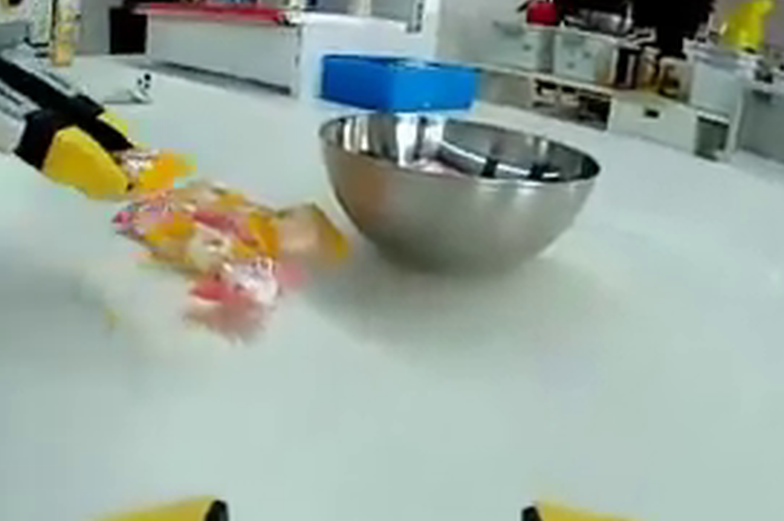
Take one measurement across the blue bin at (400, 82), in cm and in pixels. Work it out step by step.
True size ≈ 32.4 cm
Edge pixels: (318, 80), (477, 88)
Size in pixels = sqrt((477 - 318)^2 + (88 - 80)^2) = 159 px
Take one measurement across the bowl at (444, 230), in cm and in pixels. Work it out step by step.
True size ≈ 16.0 cm
Edge pixels: (332, 184), (583, 206)
Size in pixels = sqrt((583 - 332)^2 + (206 - 184)^2) = 252 px
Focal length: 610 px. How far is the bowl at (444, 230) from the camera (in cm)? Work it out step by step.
Distance = focal length * true size / size in pixels = 610 * 16.0 / 252 = 38.7 cm
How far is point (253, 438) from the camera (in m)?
0.242
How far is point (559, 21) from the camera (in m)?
2.955
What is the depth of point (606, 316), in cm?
38.7
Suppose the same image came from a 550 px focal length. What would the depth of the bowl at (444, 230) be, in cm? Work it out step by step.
Distance = focal length * true size / size in pixels = 550 * 16.0 / 252 = 34.9 cm
